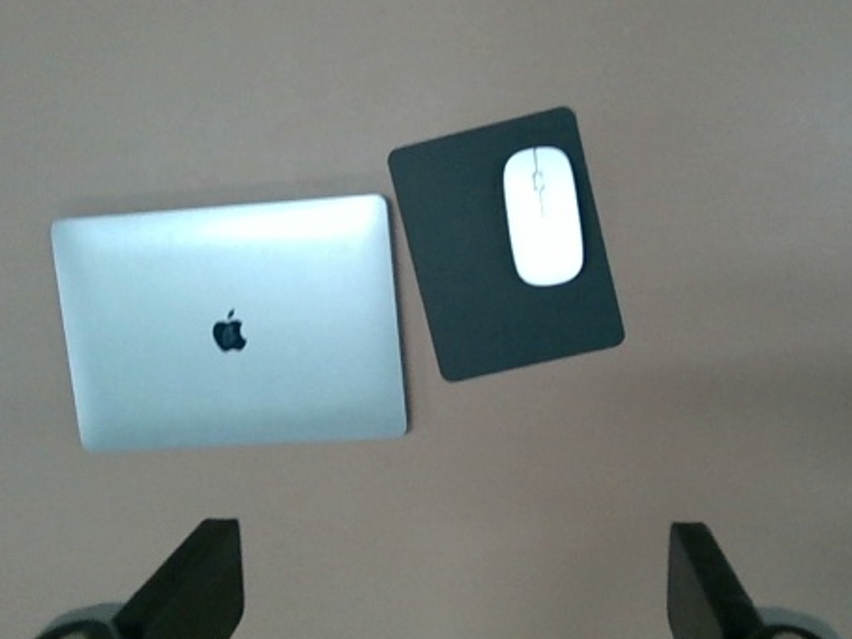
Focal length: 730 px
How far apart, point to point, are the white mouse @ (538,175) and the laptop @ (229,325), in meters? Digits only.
0.302
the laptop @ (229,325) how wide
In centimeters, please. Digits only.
21.3
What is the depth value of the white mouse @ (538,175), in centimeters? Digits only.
59.1
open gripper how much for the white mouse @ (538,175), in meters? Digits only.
0.057
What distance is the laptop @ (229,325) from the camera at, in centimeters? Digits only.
64.0
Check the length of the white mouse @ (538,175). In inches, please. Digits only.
4.5
